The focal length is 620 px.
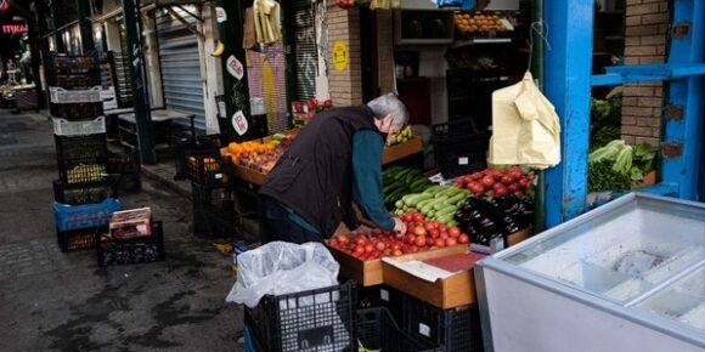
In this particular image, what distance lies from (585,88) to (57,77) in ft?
21.7

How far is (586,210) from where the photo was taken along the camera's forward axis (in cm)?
355

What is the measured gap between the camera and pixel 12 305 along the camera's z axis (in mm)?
6006

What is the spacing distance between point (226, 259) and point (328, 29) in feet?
11.3

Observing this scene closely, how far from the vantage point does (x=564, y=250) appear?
320cm

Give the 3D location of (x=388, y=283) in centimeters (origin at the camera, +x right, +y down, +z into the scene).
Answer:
(22, 67, 383)

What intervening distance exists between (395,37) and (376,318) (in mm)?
5378

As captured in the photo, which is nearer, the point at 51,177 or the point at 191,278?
the point at 191,278

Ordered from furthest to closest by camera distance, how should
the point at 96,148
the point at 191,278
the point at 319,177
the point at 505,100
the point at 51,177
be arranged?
the point at 51,177
the point at 96,148
the point at 191,278
the point at 319,177
the point at 505,100

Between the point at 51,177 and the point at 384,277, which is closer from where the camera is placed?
the point at 384,277

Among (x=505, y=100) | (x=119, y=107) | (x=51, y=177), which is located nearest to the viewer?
(x=505, y=100)

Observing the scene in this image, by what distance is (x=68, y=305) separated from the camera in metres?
5.96

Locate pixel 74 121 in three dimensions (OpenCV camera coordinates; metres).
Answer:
(-3.50, -0.68, 7.81)

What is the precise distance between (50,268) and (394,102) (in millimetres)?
5142

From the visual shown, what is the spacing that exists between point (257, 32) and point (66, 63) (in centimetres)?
239

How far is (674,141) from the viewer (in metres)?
4.16

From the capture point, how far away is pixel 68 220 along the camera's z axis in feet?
25.2

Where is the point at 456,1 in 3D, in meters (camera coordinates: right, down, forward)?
(0.79, -1.33, 4.69)

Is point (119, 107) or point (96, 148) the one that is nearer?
point (96, 148)

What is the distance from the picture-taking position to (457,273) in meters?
3.40

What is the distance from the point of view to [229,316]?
5.51 m

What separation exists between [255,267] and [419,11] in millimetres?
6153

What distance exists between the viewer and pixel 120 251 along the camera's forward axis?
706 centimetres
